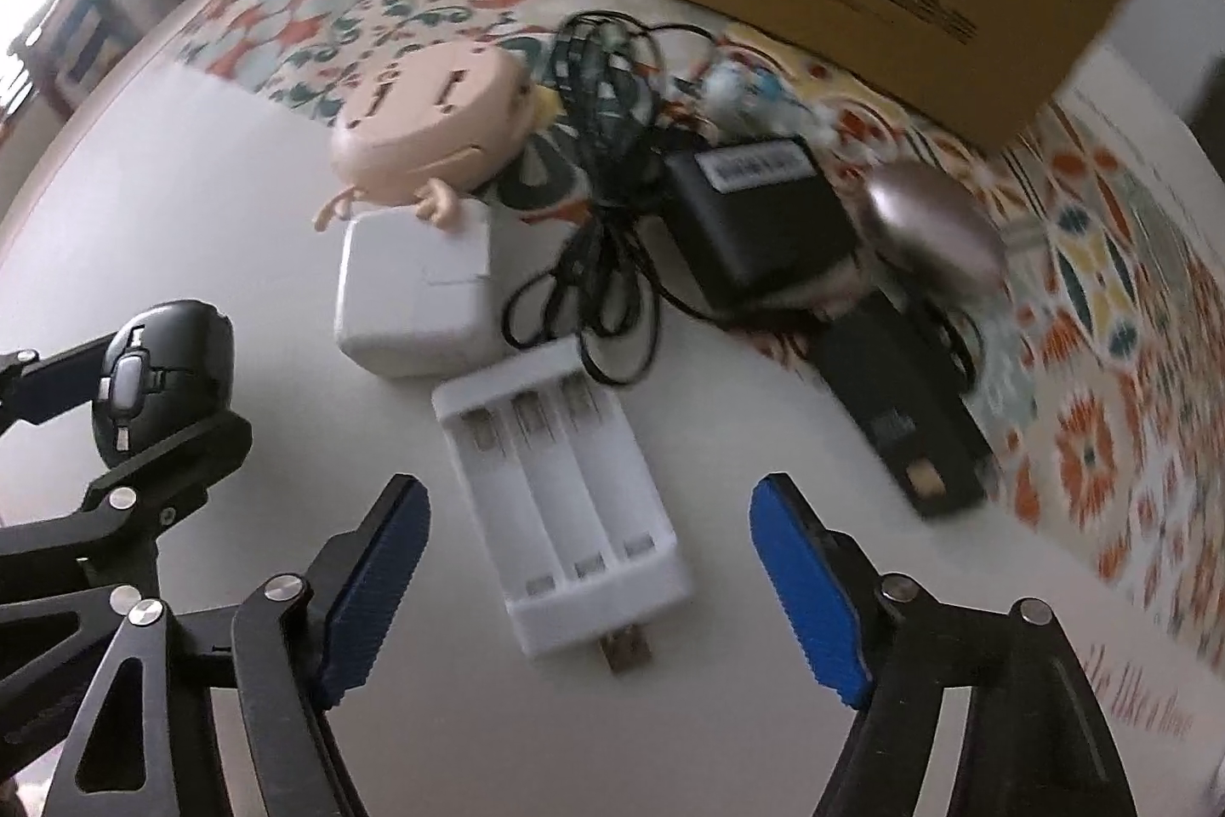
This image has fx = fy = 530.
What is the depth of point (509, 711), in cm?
11.7
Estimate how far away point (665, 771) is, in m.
0.110
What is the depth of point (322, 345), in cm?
15.2
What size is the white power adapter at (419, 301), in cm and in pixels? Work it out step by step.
True size ≈ 4.7 cm
Edges: (410, 207), (427, 377)
Apparent size = sqrt((427 - 410)^2 + (377 - 207)^2) = 171 px
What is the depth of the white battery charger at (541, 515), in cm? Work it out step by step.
True size ≈ 4.7 cm
Edges: (481, 539), (651, 474)
Apparent size = sqrt((651 - 481)^2 + (539 - 474)^2) = 182 px
Depth = focal length * true size / apparent size = 530 * 4.7 / 182 = 13.7 cm
